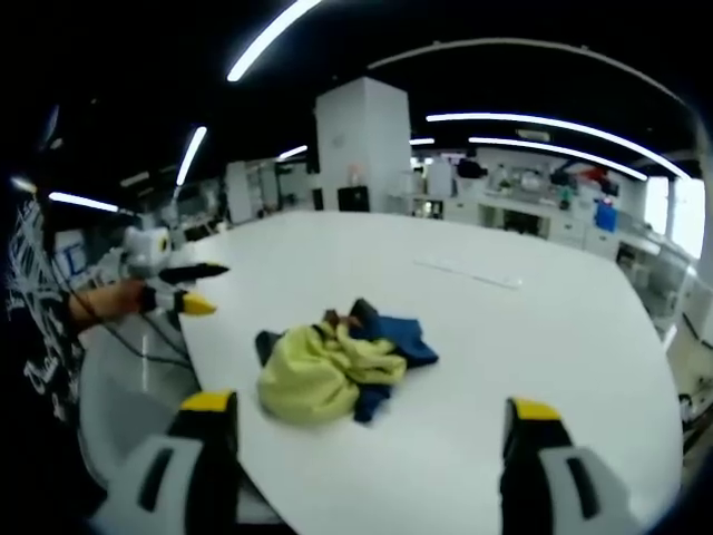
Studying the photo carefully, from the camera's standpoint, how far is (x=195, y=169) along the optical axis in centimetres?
409.9

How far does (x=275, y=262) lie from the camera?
728 mm

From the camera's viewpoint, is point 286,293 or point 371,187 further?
point 371,187

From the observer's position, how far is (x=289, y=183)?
565.4cm

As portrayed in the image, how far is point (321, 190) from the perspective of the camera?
3298 mm

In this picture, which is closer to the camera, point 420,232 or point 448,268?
point 448,268

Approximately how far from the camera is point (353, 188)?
8.856 feet

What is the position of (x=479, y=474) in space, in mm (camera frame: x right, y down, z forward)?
(107, 175, 150)

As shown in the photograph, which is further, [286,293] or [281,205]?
[281,205]

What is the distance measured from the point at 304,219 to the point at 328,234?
606 millimetres

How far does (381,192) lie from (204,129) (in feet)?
11.863

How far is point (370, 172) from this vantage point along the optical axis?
2690mm

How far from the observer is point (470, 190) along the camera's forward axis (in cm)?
217.5

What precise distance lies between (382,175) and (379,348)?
9.879 feet

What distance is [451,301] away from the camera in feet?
1.451

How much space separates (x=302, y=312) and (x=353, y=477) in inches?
12.79

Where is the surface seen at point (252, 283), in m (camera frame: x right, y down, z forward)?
(-0.312, -0.014, 0.588)

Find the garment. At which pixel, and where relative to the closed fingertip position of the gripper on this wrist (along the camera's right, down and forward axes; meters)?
(334, 365), offset (-0.047, 0.032, 0.129)

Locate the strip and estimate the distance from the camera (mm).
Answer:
[462,271], 566 mm
